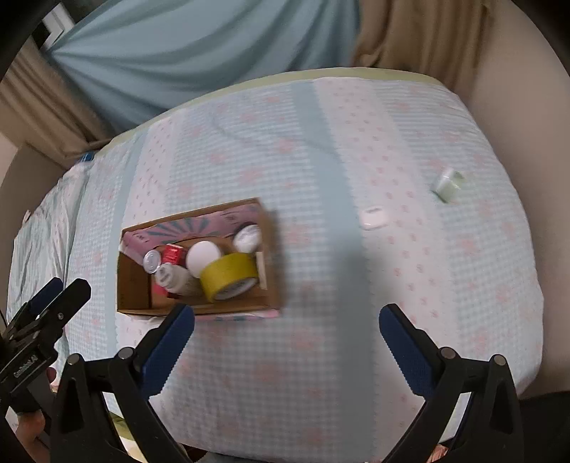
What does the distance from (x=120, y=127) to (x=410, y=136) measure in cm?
127.6

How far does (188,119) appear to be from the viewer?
547 mm

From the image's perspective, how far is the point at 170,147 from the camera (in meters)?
0.53

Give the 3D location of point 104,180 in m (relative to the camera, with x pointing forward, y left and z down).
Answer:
(0.556, 0.637, -0.219)

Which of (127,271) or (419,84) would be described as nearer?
(127,271)

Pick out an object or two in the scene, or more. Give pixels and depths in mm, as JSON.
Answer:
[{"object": "white round lid", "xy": [202, 256], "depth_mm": 354}, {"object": "yellow tape roll", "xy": [229, 276], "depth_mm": 312}, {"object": "pale green box", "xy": [446, 185], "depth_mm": 317}, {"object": "open cardboard box", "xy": [133, 285], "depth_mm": 359}, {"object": "small white case", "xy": [372, 218], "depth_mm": 363}]

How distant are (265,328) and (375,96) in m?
0.62

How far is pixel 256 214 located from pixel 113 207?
1.610 feet

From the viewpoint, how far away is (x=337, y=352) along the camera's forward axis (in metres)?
0.32

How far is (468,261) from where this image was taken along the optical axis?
311 mm

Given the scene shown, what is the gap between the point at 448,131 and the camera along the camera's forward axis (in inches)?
15.45

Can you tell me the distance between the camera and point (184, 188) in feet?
1.53

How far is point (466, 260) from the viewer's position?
1.023 ft

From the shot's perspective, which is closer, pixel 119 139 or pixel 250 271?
pixel 250 271

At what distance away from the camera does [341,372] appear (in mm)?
303

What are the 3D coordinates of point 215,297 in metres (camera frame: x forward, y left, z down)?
(0.327, 0.109, 0.087)

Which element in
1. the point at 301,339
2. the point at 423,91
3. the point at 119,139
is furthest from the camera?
the point at 119,139

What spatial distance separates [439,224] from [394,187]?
11.7 cm
